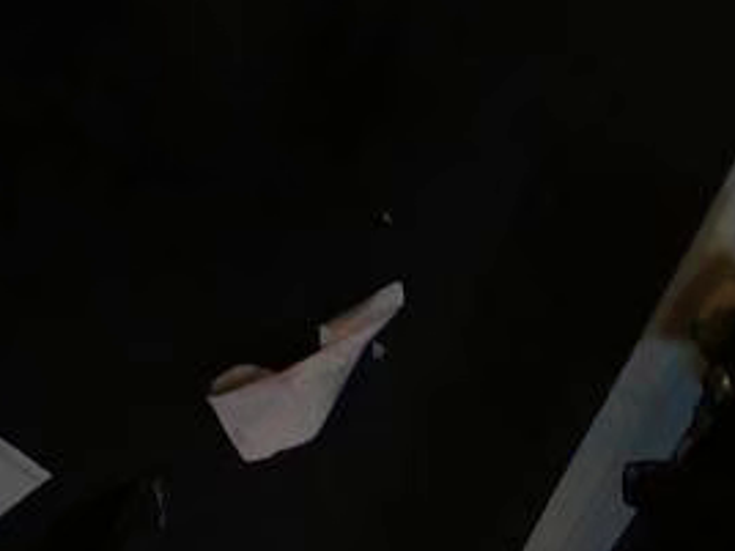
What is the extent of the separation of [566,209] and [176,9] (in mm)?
211

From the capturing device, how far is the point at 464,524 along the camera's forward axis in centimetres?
66.2

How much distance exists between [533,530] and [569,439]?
71 mm

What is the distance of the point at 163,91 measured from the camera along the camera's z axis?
0.512 m

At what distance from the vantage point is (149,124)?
519 mm

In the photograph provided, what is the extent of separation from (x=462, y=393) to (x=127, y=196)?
0.211 metres

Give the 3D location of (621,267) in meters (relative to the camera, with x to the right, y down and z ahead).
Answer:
(0.130, -0.004, 0.580)

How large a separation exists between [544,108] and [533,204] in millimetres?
50

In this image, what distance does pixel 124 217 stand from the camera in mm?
541

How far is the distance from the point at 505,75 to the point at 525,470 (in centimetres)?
23.8

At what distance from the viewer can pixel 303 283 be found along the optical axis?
1.860 ft

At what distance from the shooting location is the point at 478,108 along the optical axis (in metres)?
0.529

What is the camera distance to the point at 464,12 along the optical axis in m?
0.507

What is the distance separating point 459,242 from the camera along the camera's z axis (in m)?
0.563

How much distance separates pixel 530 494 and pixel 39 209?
0.324 m

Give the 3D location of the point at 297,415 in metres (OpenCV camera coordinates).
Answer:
(-0.038, 0.077, 0.601)

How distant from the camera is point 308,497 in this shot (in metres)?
0.639

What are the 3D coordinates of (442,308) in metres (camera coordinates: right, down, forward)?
(0.039, 0.018, 0.582)
